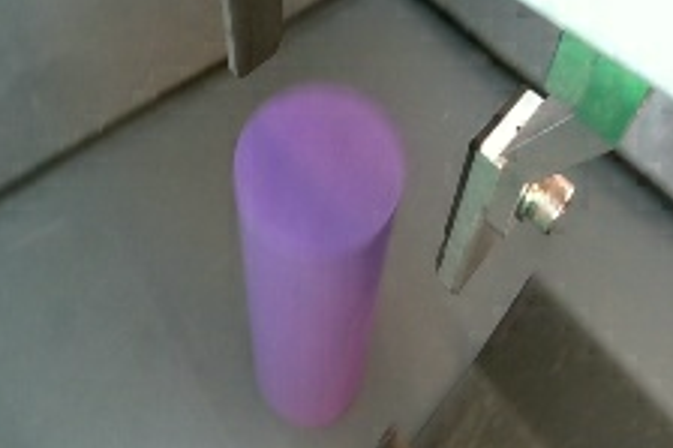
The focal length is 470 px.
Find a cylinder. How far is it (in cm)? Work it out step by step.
Position in the image: (316, 169)
Opposite edges: (244, 255), (383, 255)
Size in the image = 383 - 244 = 139 px
True size ≈ 4.1 cm
Distance from the camera = focal length × true size / size in the image = 470 × 4.1 / 139 = 13.9 cm
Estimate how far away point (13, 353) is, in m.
0.215
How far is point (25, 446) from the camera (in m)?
0.197
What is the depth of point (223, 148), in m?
0.278
